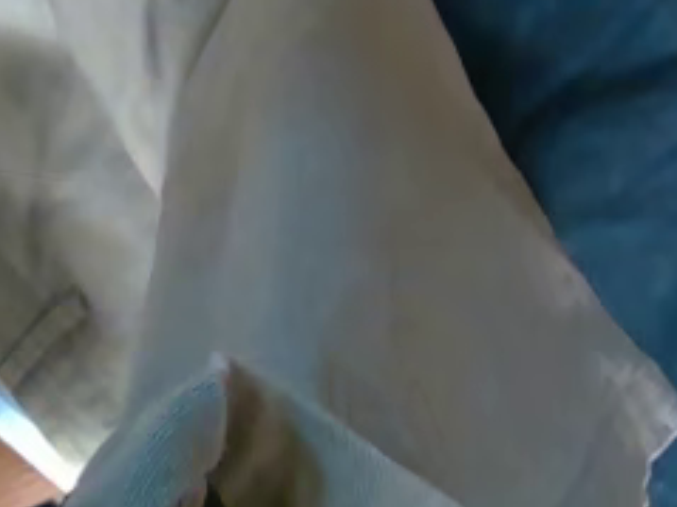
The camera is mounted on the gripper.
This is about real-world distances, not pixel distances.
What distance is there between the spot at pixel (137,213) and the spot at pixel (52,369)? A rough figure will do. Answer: 78mm
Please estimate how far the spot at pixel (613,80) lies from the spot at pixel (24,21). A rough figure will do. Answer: 224mm
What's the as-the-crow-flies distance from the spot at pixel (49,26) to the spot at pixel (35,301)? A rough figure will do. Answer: 116mm
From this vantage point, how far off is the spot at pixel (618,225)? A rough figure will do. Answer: 357mm
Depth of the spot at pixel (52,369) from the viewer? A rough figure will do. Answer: 383mm
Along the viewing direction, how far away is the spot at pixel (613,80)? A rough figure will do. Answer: 349mm
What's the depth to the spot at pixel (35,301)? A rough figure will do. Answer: 380mm
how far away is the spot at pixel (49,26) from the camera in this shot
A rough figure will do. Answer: 354mm
